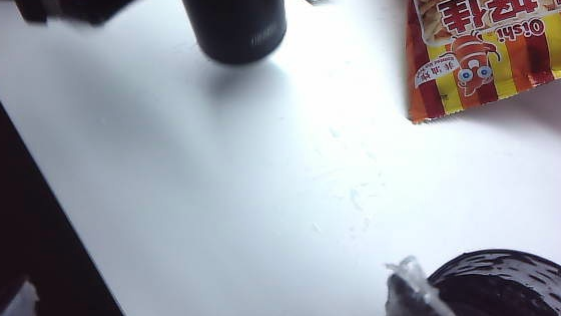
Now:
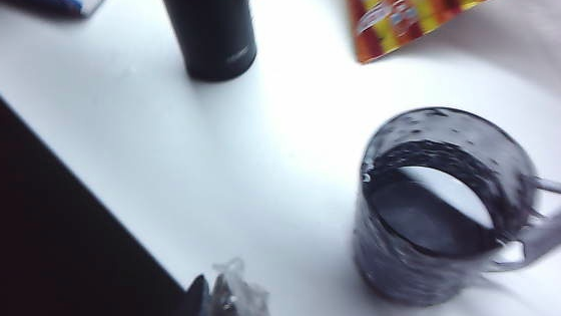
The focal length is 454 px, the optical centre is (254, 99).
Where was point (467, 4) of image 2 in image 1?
[560, 72]
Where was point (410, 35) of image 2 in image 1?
[480, 98]
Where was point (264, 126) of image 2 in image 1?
[287, 188]
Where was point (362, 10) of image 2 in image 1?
[423, 58]
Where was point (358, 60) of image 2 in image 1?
[409, 116]
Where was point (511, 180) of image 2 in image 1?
out of view
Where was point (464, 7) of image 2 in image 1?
[557, 75]
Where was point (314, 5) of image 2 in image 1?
[363, 39]
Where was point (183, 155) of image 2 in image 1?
[188, 210]
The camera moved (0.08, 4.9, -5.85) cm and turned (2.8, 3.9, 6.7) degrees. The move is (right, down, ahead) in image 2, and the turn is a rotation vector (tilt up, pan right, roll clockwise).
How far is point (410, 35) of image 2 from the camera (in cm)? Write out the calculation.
Same point in image 1: (480, 98)
Lens distortion: small
Corrected for the turn = (480, 98) rotated by (-2.8, -3.9, -6.7) degrees = (442, 96)
Disparity in y = 96 - 35 = 61 px
Pixels from centre = 96 - 99 = -3 px
Depth = (focal length · move down - pixels from centre · move ahead) / disparity = (454 · 4.9 - (-3) · (-5.85)) / 61 = (2224.6 - 17.55) / 61 = 2207.05 / 61 = 36.2 cm
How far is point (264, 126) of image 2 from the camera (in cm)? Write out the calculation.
Same point in image 1: (287, 188)
Lens distortion: small
Corrected for the turn = (287, 188) rotated by (-2.8, -3.9, -6.7) degrees = (268, 208)
Disparity in y = 208 - 126 = 82 px
Pixels from centre = 208 - 99 = 109 px
Depth = (focal length · move down - pixels from centre · move ahead) / disparity = (454 · 4.9 - 109 · (-5.85)) / 82 = (2224.6 - (-637.65)) / 82 = 2862.25 / 82 = 34.9 cm
